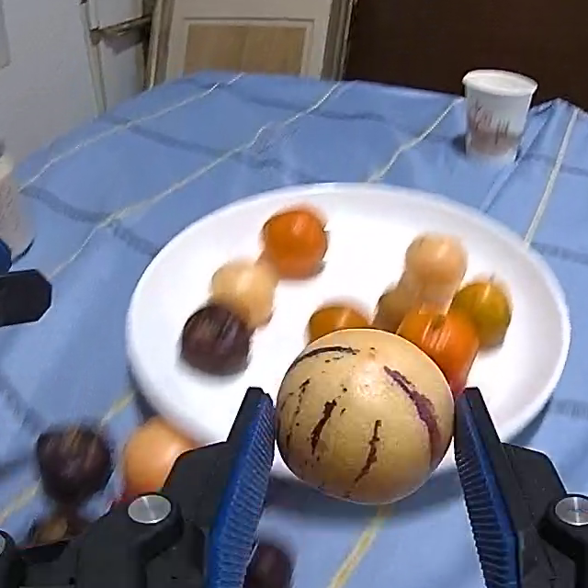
Q: If the paper cup and the pale round fruit at pixel (364, 412) were both pushed rightward across the camera's view, which of the paper cup or the pale round fruit at pixel (364, 412) would be in the lead?
A: the paper cup
Q: If the paper cup and the pale round fruit at pixel (364, 412) were swept rightward together in the camera's view, which of the paper cup or the pale round fruit at pixel (364, 412) would be at the back, liable to be bumped from behind?
A: the pale round fruit
Q: After mirroring the image top-to-bottom, which would appear higher, the paper cup or the pale round fruit at pixel (364, 412)?
A: the pale round fruit
Q: If a function returns true when its first argument is nearer the camera, does `check(the paper cup, the pale round fruit at pixel (364, 412))` return true?
A: no
